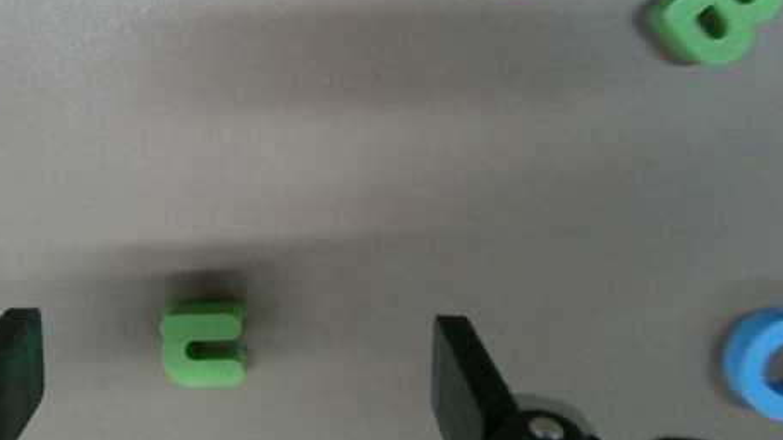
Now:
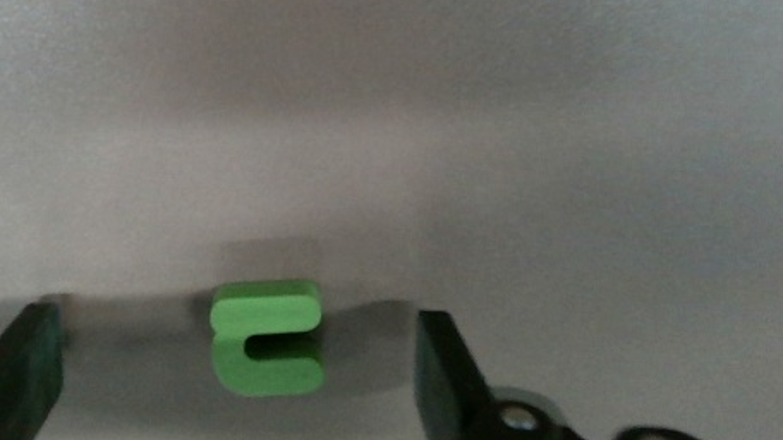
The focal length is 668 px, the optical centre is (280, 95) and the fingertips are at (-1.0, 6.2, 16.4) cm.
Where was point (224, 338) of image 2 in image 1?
[170, 343]
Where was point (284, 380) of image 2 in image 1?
[213, 375]
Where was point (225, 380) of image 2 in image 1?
[170, 373]
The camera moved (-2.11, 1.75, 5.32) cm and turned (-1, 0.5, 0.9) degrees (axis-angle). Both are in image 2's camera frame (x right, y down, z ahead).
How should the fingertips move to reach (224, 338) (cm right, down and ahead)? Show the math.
Match in image 1: (170, 343)
Lens distortion: small
Corrected for the turn = (170, 343) rotated by (1, -0.5, -0.9) degrees = (169, 332)
Shift in x = 169 - 224 = -55 px
Pixels from centre = 169 - 280 = -111 px
Depth = (focal length × move right - pixels from centre × move ahead) / shift = (668 × (-2.11) - (-111) × 5.32) / (-55) = (-1409.48 - (-590.52)) / (-55) = -818.96 / (-55) = 14.9 cm
Right of the camera = (x - centre x) × depth / focal length = (224 - 280) × 14.9 / 668 = -1.2 cm
Down from the camera = (y - centre y) × depth / focal length = (338 - 95) × 14.9 / 668 = 5.4 cm
From the fingertips = (right, down, depth) - fingertips = (-1.2, 5.4, 14.9) - (-1.0, 6.2, 16.4) = (-0.2, -0.8, -1.5) cm
Is that point where the fingertips would close? yes
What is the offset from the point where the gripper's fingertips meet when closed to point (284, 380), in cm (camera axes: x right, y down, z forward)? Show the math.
Match in image 1: (213, 375)
Lens distortion: small
Corrected for the turn = (213, 375) rotated by (1, -0.5, -0.9) degrees = (212, 363)
Shift in x = 212 - 284 = -72 px
Pixels from centre = 212 - 280 = -68 px
Depth = (focal length × move right - pixels from centre × move ahead) / shift = (668 × (-2.11) - (-68) × 5.32) / (-72) = (-1409.48 - (-361.76)) / (-72) = -1047.72 / (-72) = 14.6 cm
Right of the camera = (x - centre x) × depth / focal length = (284 - 280) × 14.6 / 668 = 0.1 cm
Down from the camera = (y - centre y) × depth / focal length = (380 - 95) × 14.6 / 668 = 6.2 cm
From the fingertips = (right, down, depth) - fingertips = (0.1, 6.2, 14.6) - (-1.0, 6.2, 16.4) = (1.1, 0.0, -1.8) cm
Is that point where the fingertips would close? yes
